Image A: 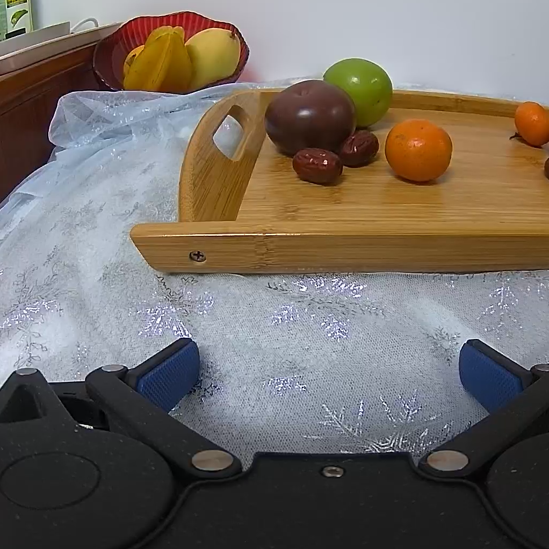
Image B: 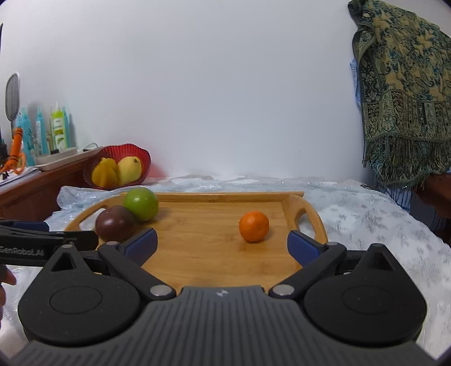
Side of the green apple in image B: left.
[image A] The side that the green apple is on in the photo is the right.
